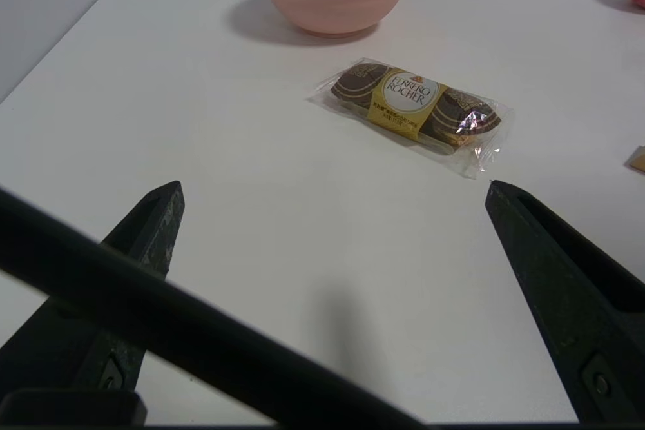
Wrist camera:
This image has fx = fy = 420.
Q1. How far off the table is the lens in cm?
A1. 17.2

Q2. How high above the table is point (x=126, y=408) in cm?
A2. 11.3

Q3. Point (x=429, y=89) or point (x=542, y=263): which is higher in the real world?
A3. point (x=542, y=263)

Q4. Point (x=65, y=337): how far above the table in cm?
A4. 10.8

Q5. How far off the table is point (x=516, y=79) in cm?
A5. 0.0

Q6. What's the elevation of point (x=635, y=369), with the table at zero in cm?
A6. 10.3

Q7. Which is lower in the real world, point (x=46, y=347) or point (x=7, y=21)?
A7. point (x=7, y=21)

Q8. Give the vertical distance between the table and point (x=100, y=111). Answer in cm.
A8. 0.0

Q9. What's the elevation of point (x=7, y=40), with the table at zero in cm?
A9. 3.0

